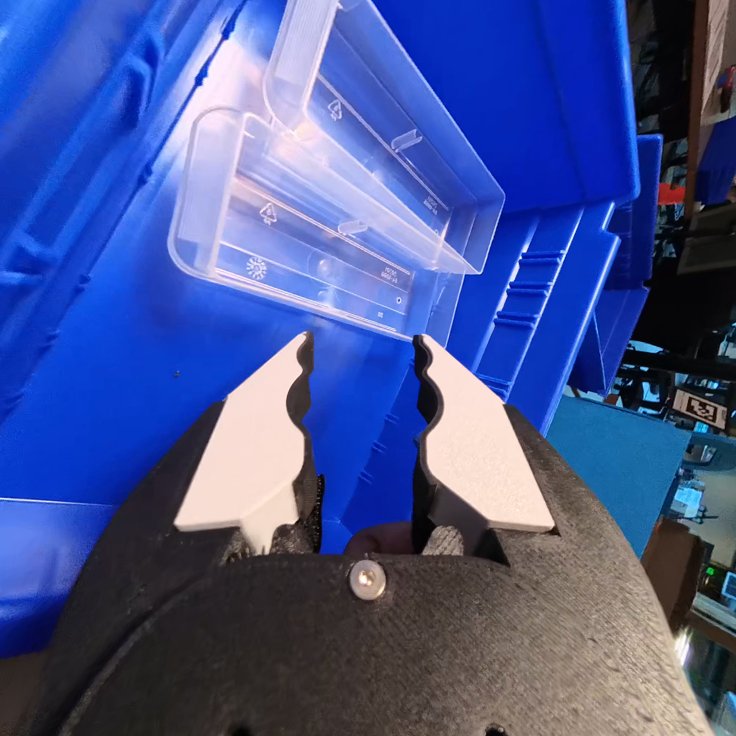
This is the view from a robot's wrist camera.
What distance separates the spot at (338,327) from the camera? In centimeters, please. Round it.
19 centimeters.

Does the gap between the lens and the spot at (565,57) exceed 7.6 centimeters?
Yes.

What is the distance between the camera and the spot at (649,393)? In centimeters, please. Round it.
337 centimeters.

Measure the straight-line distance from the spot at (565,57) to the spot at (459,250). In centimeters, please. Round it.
10 centimeters.

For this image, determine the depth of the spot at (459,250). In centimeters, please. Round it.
22 centimeters.

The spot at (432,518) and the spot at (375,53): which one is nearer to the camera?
The spot at (432,518).

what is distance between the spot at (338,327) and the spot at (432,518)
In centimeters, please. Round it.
14 centimeters.

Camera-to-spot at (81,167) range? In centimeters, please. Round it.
6 centimeters.

